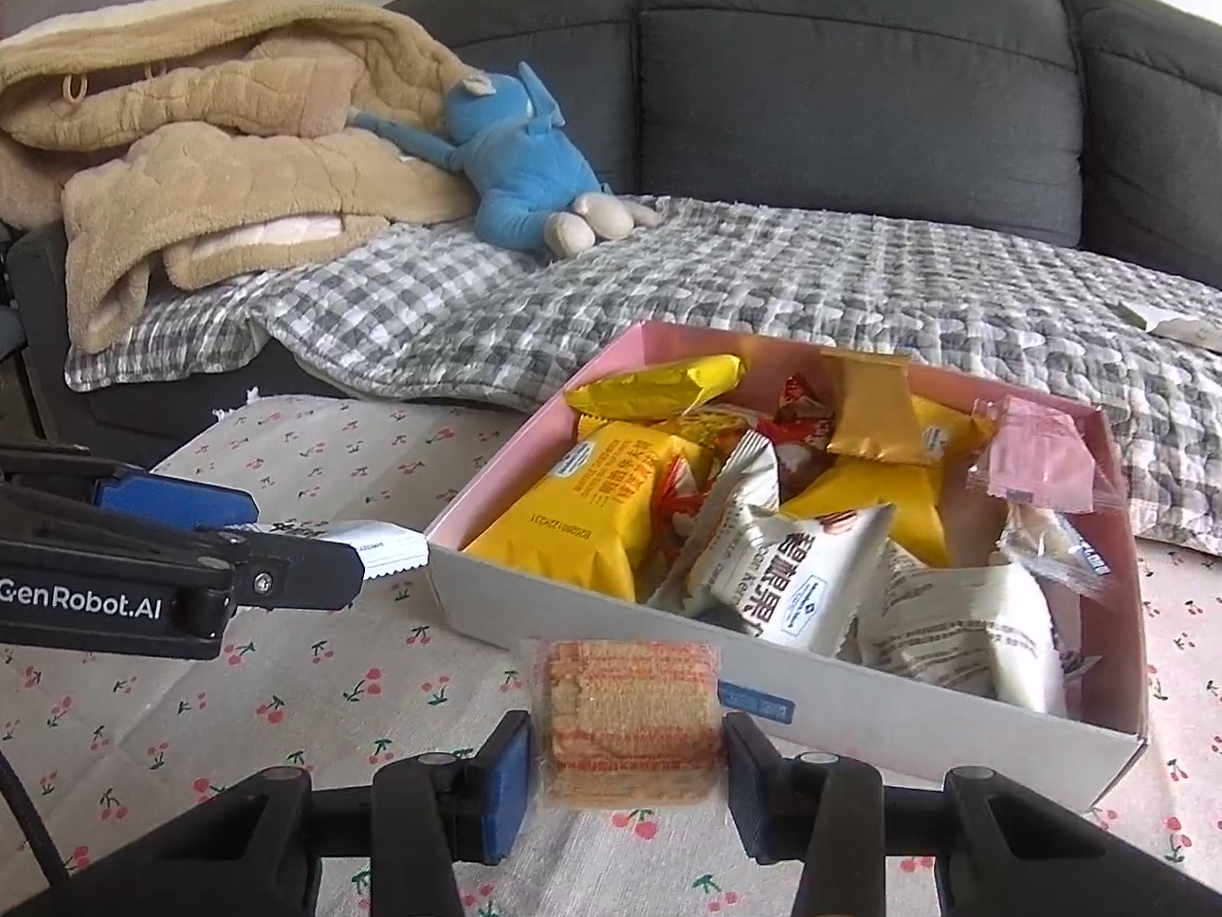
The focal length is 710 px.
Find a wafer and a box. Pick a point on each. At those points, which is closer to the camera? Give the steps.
Wafer: pixel (630, 723), depth ≈ 13.7 cm
Box: pixel (870, 699), depth ≈ 19.8 cm
Comparison: 13.7 < 19.8
Answer: wafer
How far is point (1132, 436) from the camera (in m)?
0.306
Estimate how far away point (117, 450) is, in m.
0.711
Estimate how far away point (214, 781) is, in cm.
22.3
